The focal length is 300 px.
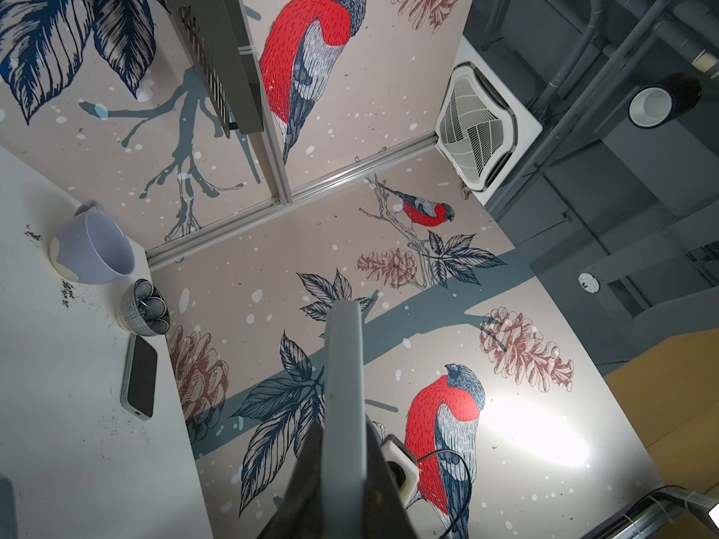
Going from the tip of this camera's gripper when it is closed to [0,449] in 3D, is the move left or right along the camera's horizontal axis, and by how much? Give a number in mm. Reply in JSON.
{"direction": "left", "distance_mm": 362}

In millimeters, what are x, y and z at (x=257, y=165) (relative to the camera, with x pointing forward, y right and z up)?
(764, -267, 253)

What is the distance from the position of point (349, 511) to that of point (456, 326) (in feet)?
2.574

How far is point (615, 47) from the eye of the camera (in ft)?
5.426

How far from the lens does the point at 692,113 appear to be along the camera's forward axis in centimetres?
159.5

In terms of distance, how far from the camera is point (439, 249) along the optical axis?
875mm

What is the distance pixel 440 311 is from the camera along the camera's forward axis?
32.09 inches

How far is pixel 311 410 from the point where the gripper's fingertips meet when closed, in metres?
0.697

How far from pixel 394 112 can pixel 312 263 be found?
0.459m

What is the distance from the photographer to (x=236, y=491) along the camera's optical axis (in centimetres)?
67.7

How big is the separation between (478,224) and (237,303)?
71.6cm

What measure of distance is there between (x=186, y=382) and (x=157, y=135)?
547mm

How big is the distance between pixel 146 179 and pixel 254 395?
0.532m

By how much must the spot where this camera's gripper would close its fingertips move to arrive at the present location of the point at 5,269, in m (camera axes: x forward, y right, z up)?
(0.270, -0.458, 0.048)

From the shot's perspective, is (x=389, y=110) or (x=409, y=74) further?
(x=389, y=110)

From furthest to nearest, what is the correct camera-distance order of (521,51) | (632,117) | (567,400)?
(521,51) > (632,117) > (567,400)

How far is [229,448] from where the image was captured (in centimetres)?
70.2

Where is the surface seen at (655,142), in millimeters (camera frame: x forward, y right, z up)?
(1703, 1549, 627)

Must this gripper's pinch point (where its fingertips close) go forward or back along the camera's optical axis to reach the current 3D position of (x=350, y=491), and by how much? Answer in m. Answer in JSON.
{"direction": "back", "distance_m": 0.028}

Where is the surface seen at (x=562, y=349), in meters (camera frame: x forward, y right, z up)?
(0.797, 0.500, -0.185)

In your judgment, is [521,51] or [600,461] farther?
[521,51]

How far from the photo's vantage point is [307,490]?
67 mm

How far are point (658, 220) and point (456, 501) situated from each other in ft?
8.866

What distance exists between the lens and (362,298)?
2.693 feet

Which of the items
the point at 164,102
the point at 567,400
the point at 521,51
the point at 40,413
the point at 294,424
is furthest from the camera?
the point at 521,51

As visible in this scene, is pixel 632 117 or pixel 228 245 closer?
pixel 228 245

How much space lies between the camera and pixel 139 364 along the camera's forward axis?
0.553m
